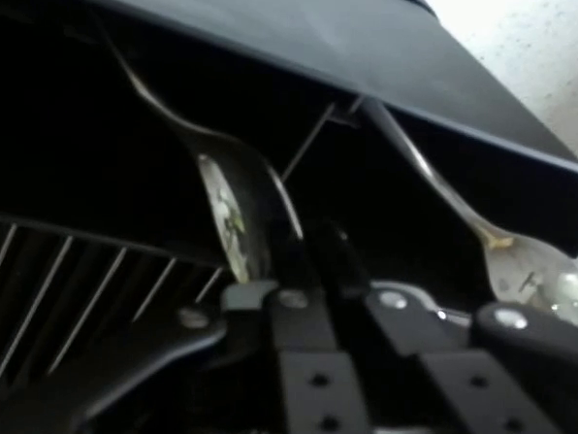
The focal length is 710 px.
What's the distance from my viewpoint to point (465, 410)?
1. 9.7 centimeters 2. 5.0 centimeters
1. 9.7 centimeters
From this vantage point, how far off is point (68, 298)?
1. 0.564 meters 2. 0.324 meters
2. 0.324 meters
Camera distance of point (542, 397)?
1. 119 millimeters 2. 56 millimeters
1. 119 millimeters
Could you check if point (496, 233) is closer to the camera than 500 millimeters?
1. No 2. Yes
2. Yes
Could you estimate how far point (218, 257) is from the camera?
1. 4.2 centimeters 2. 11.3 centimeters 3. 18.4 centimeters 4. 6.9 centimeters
3. 18.4 centimeters
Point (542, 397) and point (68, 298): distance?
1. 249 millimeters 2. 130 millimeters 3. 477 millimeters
1. 249 millimeters
